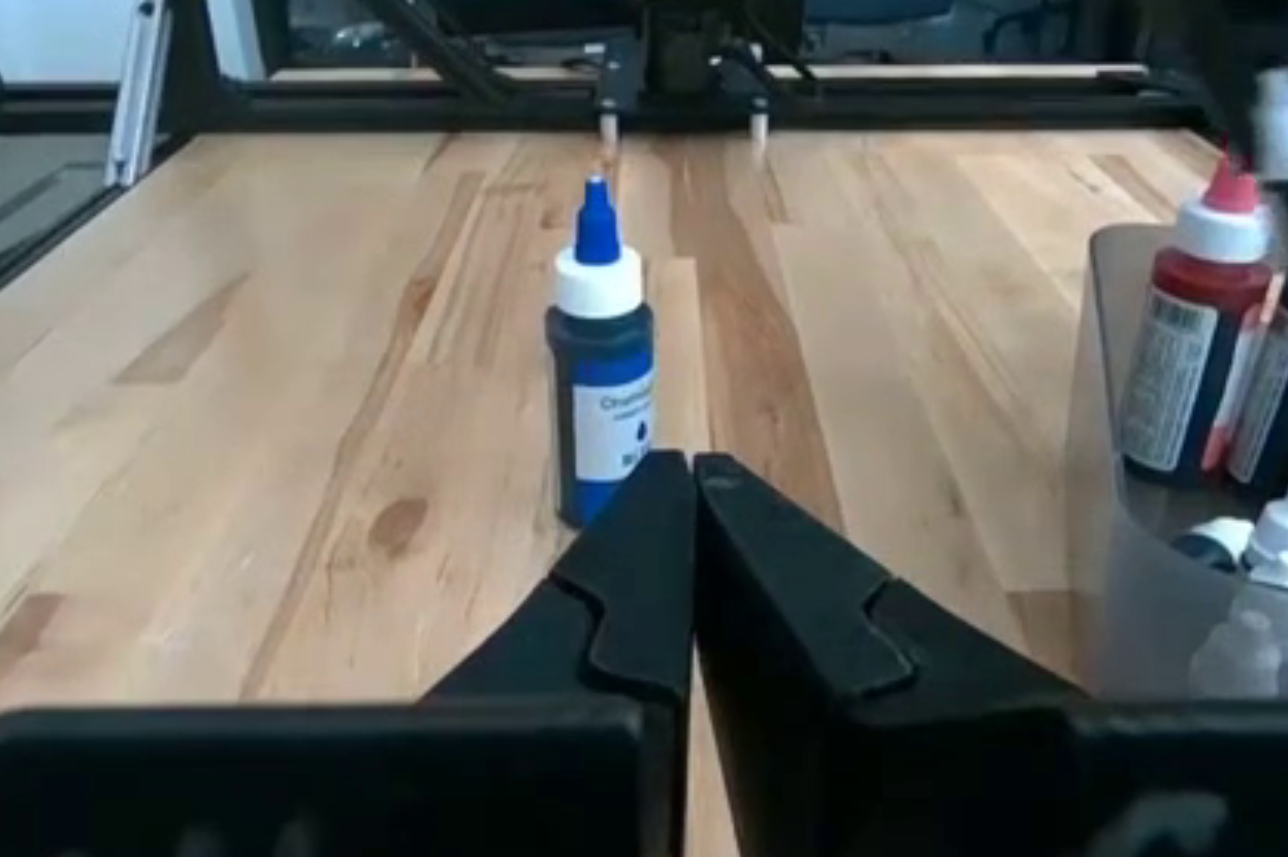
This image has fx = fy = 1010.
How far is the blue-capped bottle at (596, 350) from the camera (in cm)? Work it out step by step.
Actual size ≈ 3.2 cm
Edge pixels: (554, 353), (656, 346)
Apparent size = √((656 - 554)² + (353 - 346)²) = 102 px
Distance from the camera = focal length · actual size / apparent size = 1010 · 3.2 / 102 = 31.7 cm
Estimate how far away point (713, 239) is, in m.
0.561
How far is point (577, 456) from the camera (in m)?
0.328
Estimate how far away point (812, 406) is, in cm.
40.9
